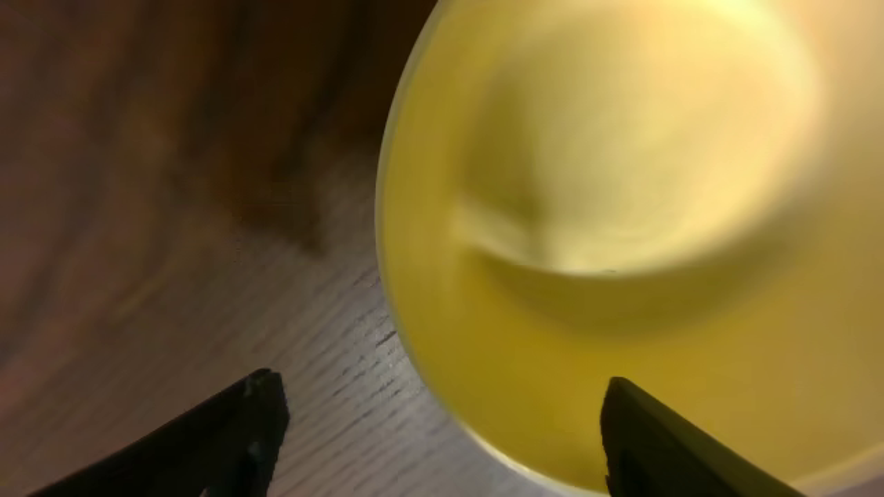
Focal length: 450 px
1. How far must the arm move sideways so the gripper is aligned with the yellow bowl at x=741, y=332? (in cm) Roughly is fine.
Right by 8 cm
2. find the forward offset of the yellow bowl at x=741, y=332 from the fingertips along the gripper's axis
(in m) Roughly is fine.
About 0.03 m
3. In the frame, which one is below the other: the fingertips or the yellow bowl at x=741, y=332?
The fingertips
